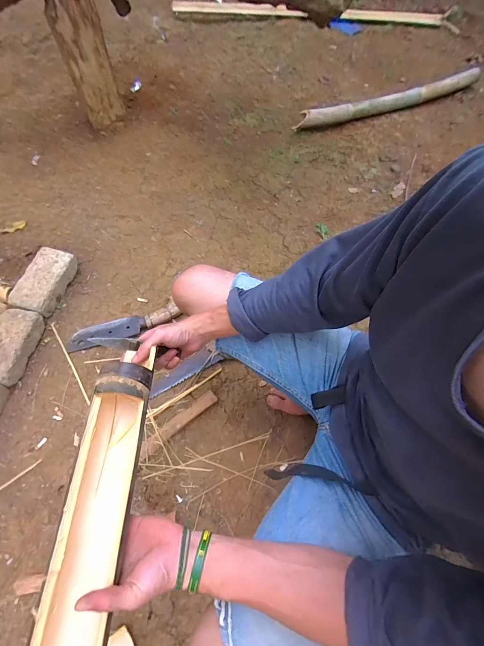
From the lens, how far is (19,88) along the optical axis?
155.8 cm

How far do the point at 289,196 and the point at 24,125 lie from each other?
1.29m

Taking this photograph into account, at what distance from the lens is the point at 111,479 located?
407mm

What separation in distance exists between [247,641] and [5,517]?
24.70 inches

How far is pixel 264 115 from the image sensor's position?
142.3cm

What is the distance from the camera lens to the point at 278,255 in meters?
1.03

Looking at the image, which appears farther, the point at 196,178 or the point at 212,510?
the point at 196,178

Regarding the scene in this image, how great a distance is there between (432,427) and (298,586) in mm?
245

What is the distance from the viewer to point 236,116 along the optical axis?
4.661 ft

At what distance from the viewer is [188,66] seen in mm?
1630

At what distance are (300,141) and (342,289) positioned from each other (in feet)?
3.80

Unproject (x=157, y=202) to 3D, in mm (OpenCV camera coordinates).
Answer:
(-326, -461, 1156)

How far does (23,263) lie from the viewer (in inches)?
39.14

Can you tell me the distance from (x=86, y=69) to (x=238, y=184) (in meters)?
0.73

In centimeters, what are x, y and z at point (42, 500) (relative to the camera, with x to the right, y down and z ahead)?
(-46.4, 41.0, 69.3)

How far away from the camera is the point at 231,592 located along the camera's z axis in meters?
0.36

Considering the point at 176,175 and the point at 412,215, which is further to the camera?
the point at 176,175

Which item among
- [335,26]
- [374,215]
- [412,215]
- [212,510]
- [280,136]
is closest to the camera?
[412,215]

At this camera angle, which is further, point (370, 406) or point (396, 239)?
point (370, 406)

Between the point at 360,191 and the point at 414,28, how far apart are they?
175.6 centimetres

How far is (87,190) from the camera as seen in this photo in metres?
1.18

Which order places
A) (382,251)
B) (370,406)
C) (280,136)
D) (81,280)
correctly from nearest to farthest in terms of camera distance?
(382,251)
(370,406)
(81,280)
(280,136)

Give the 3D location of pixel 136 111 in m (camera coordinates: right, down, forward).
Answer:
(-0.483, -0.967, 1.379)
